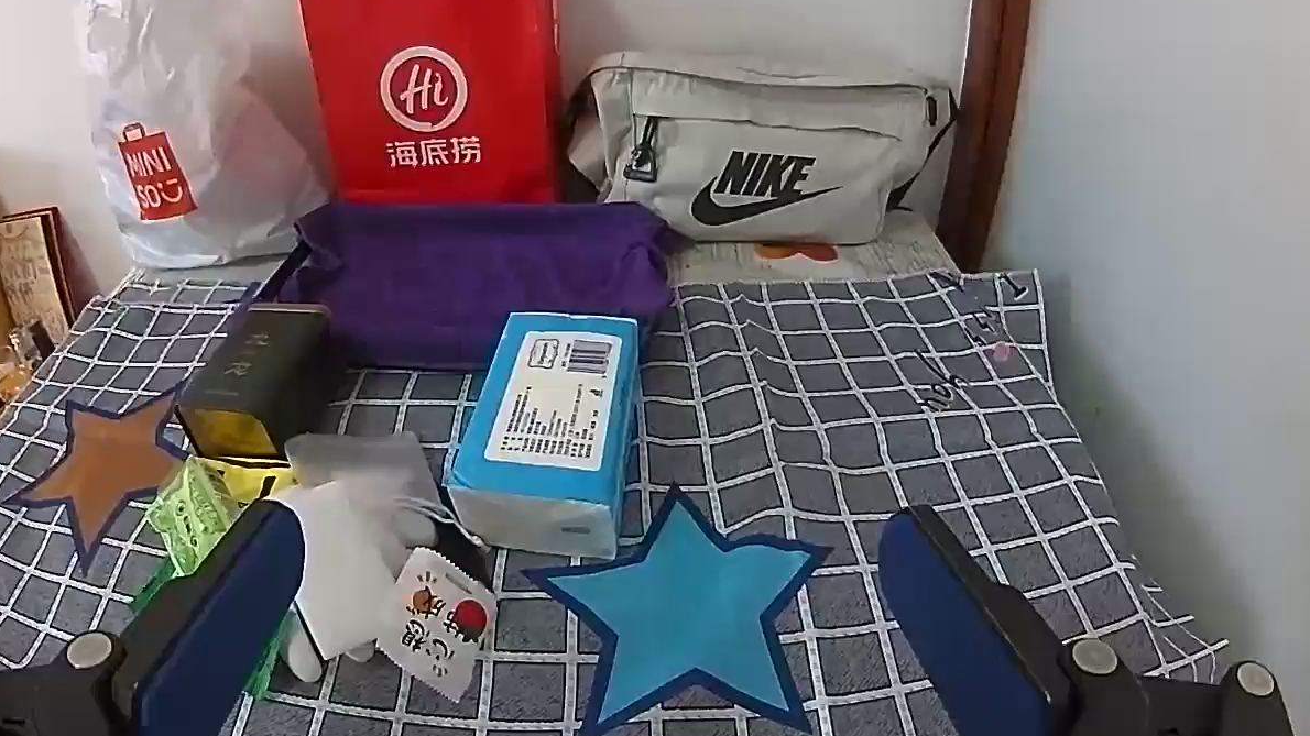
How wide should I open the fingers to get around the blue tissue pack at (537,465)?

For the blue tissue pack at (537,465), the width is 0.092 m.

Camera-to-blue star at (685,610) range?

The z-distance from the camera to the blue star at (685,610) is 0.334 m.

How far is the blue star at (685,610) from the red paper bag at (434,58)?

Going straight from the blue star at (685,610) to the red paper bag at (434,58) covers 0.504 m.

